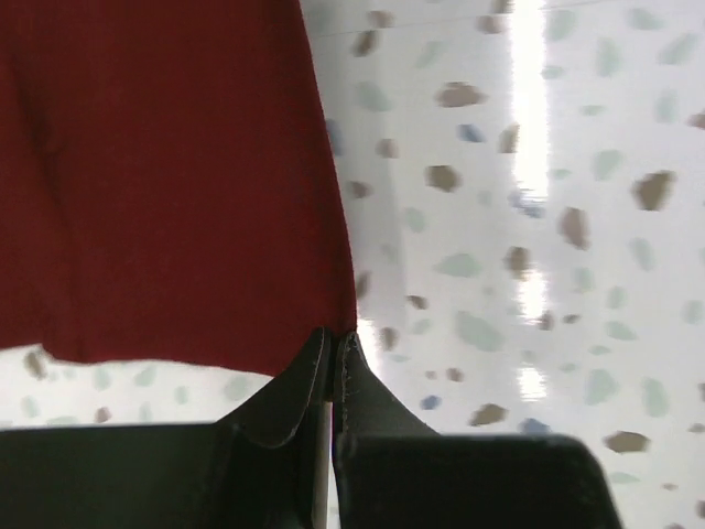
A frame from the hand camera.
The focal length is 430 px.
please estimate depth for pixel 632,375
21.4 centimetres.

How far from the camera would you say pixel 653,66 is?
19.2 centimetres.

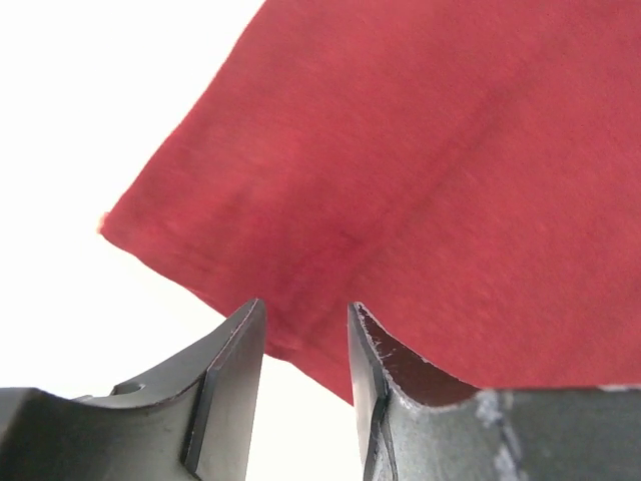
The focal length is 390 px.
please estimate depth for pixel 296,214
20.3 centimetres.

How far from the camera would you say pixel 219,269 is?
21.0 centimetres.

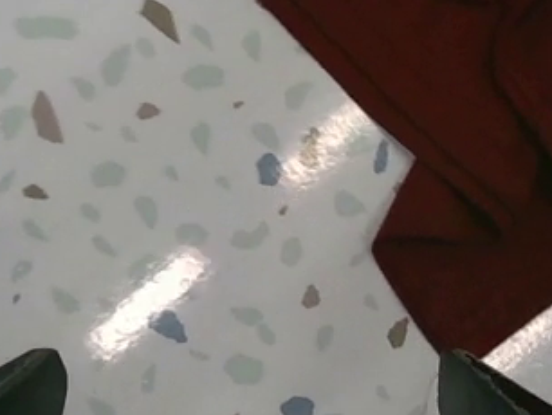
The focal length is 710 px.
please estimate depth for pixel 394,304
33.2 centimetres.

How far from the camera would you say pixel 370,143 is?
33.9 centimetres.

